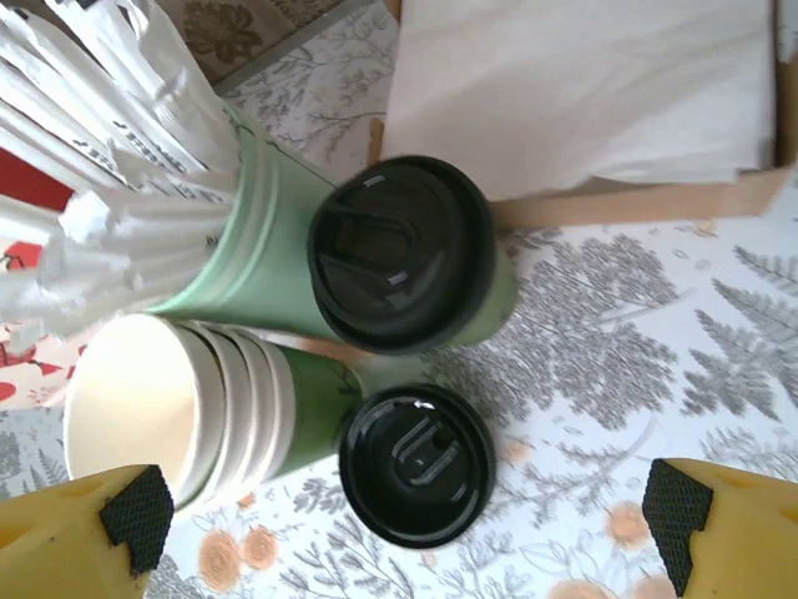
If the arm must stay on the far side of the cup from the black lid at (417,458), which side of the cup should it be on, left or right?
left

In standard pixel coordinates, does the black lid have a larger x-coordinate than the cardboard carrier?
no

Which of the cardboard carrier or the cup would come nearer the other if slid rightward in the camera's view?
the cup

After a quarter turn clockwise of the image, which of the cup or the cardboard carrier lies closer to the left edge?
the cup

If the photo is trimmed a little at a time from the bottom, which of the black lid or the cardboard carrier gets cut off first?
the black lid

